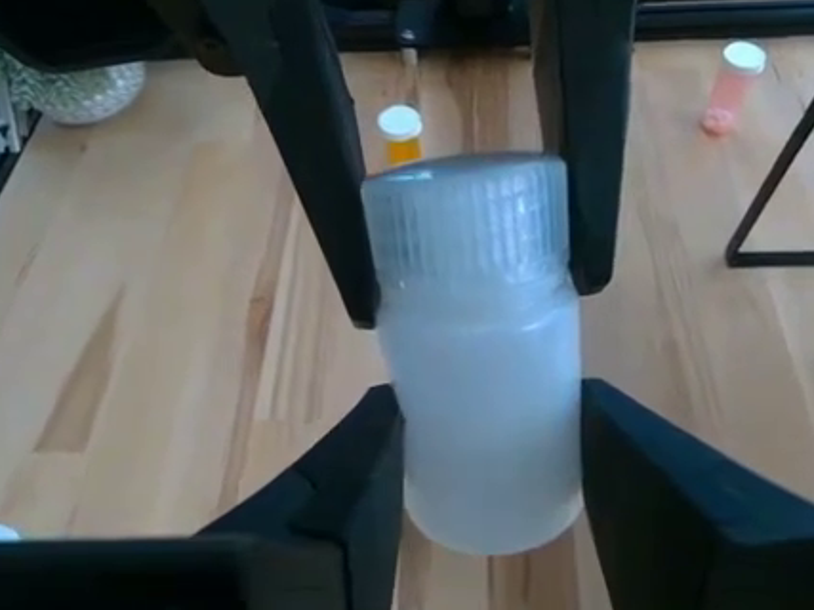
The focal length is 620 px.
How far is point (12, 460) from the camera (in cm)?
34.3
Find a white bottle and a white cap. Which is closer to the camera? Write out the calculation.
White bottle: pixel (466, 214), depth ≈ 8.4 cm
White cap: pixel (397, 119), depth ≈ 38.8 cm
Comparison: 8.4 < 38.8
Answer: white bottle
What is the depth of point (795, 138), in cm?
31.1
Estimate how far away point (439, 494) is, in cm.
10.0
